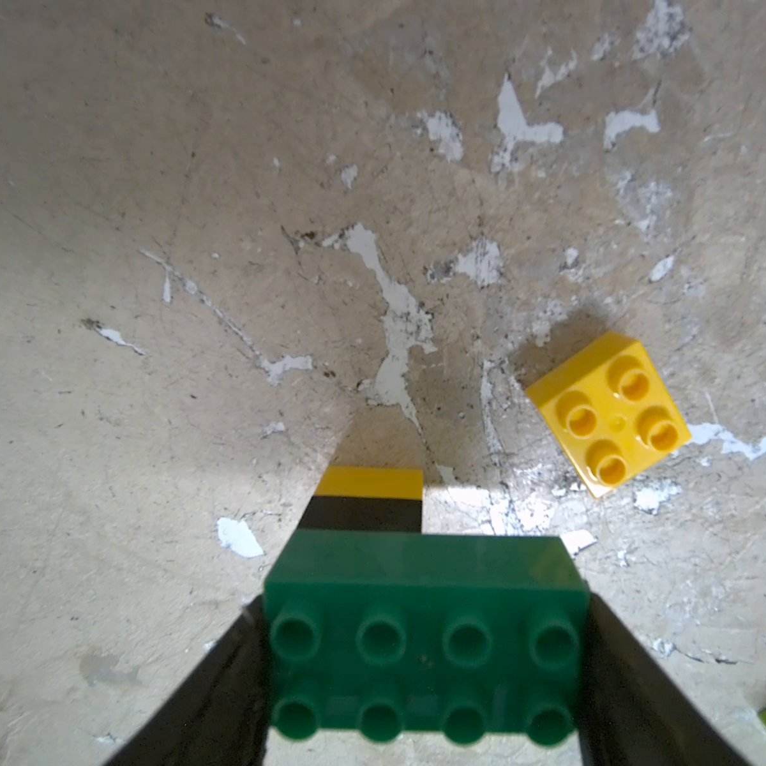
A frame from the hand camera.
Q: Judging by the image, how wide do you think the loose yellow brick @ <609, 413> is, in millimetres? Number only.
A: 31
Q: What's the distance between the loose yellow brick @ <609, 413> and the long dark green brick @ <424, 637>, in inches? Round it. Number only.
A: 3
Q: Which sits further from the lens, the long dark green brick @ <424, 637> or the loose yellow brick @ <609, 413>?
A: loose yellow brick
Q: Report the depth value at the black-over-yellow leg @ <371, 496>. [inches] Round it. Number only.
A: 5
